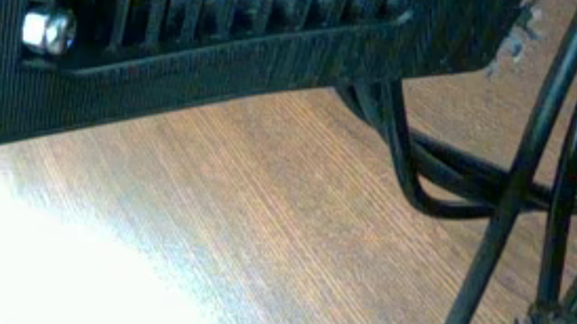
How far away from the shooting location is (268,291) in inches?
14.22

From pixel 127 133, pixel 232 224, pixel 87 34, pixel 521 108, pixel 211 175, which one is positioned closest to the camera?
pixel 87 34

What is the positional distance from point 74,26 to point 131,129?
1.315 feet

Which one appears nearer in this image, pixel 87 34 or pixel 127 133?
pixel 87 34

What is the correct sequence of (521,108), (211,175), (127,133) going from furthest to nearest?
(127,133) > (211,175) > (521,108)

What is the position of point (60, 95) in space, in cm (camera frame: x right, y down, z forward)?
(-3.2, -0.9, 9.2)

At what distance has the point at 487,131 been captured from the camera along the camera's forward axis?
352mm

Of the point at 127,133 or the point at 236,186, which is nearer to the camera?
the point at 236,186

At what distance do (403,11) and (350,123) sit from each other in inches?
11.75

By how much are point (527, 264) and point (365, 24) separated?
0.788 ft

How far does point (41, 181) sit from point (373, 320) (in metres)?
0.284

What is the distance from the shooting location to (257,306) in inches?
14.15

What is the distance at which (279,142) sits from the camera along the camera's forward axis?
1.348ft

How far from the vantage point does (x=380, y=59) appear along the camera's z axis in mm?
100

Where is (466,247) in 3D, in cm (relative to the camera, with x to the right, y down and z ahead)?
(8.0, 3.8, 32.7)

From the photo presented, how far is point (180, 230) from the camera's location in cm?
41.0

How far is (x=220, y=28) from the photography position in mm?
96

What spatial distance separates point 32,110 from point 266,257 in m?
0.287

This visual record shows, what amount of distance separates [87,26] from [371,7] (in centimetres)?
4.0

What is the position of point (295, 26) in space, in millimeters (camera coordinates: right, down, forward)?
(1, -20, 97)

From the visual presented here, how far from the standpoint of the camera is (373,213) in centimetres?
35.7

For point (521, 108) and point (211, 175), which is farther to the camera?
point (211, 175)

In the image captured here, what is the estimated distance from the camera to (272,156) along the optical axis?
1.337ft
